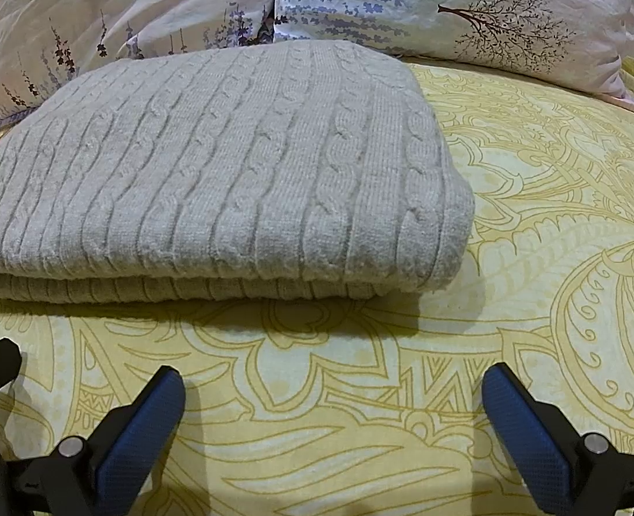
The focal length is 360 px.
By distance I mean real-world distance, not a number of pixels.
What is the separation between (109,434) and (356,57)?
0.694ft

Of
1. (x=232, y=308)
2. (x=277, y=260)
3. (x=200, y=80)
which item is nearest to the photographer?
(x=277, y=260)

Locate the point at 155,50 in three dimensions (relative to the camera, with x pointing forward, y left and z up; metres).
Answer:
(0.285, 0.162, 0.207)

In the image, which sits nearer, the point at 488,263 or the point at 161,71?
the point at 488,263

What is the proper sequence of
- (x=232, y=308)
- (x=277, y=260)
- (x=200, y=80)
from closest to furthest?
(x=277, y=260) → (x=232, y=308) → (x=200, y=80)

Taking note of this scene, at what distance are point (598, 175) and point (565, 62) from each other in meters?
0.166

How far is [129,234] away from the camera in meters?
0.106

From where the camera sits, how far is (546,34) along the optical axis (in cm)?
23.4

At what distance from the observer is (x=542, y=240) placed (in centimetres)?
14.4

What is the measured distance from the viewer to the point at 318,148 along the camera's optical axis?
0.120 meters

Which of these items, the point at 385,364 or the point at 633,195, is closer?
the point at 385,364

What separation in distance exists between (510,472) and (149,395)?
111 mm

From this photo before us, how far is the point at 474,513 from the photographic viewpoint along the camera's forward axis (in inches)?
3.09

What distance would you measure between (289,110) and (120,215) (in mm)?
77

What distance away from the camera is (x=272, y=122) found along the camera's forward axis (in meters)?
0.131

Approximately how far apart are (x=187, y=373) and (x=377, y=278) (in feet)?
0.237

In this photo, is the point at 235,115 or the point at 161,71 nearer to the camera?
the point at 235,115

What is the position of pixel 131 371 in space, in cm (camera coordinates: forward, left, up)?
(11.4, 6.9, -4.1)

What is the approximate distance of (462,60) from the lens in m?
0.287

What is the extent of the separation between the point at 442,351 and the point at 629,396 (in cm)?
8.4

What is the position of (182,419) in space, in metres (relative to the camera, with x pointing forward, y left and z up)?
(0.102, 0.045, -0.052)

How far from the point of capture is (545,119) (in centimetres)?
23.0

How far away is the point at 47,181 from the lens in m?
0.124
